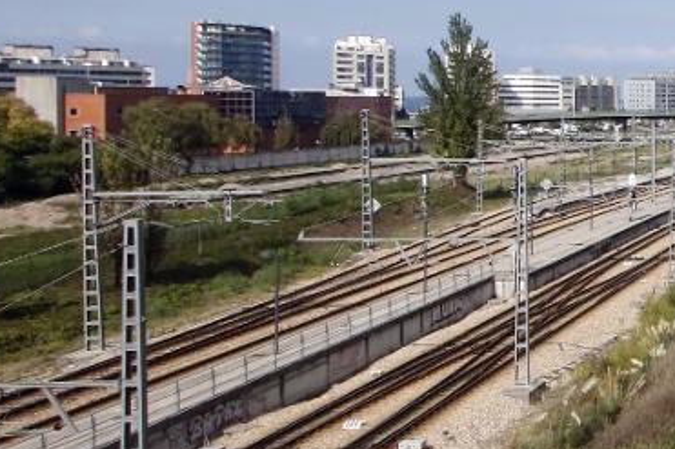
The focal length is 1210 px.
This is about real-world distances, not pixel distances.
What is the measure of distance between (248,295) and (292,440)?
15269mm

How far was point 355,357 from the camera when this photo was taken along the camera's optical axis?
2838 cm

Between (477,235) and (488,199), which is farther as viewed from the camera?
(488,199)

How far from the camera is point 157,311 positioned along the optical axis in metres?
34.4

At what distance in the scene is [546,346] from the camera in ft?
100

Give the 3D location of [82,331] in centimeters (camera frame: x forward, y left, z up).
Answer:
(3168, 654, -277)

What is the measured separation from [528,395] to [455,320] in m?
9.93

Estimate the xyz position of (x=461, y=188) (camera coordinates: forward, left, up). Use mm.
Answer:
(65479, -6694, 1975)

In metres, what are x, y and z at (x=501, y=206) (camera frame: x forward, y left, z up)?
(60.58, -8.22, 0.92)

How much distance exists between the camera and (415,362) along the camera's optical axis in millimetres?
28490

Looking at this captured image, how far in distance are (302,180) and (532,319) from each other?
1751 inches

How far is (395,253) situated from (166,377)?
56.3 ft

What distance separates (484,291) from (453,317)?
3.10 m

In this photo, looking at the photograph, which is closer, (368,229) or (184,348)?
(184,348)

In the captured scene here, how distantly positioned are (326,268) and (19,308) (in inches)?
437

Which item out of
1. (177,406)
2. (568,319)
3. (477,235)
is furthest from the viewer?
(477,235)

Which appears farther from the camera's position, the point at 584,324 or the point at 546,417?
the point at 584,324

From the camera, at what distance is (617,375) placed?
935 inches

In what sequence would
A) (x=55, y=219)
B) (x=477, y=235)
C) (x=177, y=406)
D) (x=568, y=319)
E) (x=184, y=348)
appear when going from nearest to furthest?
1. (x=177, y=406)
2. (x=184, y=348)
3. (x=568, y=319)
4. (x=477, y=235)
5. (x=55, y=219)

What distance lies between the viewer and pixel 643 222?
5277 cm

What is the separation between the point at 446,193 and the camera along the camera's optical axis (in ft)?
214

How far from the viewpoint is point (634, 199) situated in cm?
5449

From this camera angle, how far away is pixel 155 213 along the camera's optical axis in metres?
52.6
